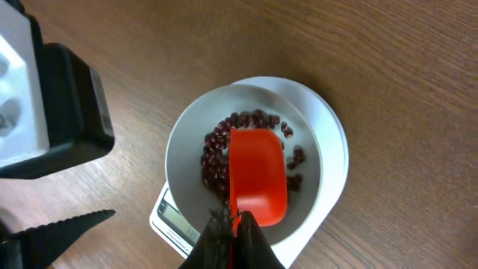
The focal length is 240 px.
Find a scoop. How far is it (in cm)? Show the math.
Position in the image: (256, 155)
Endpoints: (230, 178), (285, 176)
Size in pixels = √((285 − 230)² + (178 − 176)²) = 55 px
Physical size ≈ 3.0 cm
Distance from the camera = focal length × physical size ÷ size in pixels = 240 × 3.0 ÷ 55 = 13.1 cm
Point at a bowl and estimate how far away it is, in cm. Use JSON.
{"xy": [233, 98], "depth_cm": 19.6}
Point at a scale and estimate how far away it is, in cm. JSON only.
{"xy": [168, 223], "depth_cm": 27.4}
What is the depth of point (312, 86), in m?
0.240
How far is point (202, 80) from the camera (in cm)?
28.1
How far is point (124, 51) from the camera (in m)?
0.321
